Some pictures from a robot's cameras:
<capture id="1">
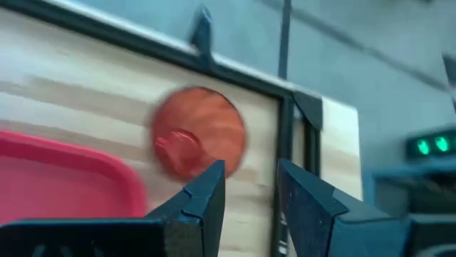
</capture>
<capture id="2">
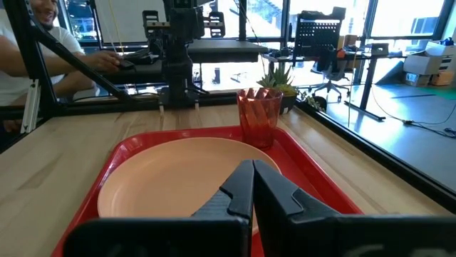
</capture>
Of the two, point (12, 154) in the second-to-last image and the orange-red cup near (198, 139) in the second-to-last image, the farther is the orange-red cup near (198, 139) in the second-to-last image.
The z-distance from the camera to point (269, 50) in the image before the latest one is 63 inches.
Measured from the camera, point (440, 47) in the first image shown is 105 inches away.
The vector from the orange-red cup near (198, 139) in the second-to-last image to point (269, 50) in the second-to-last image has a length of 57 inches.
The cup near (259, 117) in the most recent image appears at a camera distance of 18 inches.
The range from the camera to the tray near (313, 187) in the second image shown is 15 inches.
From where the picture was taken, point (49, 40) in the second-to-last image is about 11 inches away.
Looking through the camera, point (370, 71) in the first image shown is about 79 inches away.
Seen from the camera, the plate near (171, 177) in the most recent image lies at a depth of 15 inches.
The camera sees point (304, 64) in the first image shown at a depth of 67 inches.
